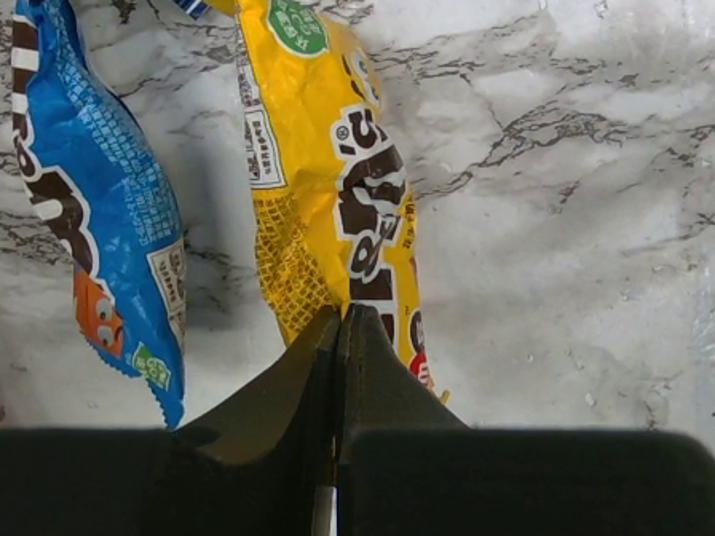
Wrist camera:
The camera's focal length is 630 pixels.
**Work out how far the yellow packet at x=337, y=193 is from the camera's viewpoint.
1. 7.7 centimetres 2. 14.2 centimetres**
2. 14.2 centimetres

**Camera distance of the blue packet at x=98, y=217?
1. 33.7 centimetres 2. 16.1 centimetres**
2. 16.1 centimetres

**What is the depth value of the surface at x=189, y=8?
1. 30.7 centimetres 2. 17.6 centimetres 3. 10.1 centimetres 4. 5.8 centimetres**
2. 17.6 centimetres

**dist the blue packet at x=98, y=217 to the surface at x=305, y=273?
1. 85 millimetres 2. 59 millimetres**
2. 59 millimetres

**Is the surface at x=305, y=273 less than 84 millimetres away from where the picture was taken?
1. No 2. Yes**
1. No

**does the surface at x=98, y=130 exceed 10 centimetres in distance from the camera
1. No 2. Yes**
2. Yes

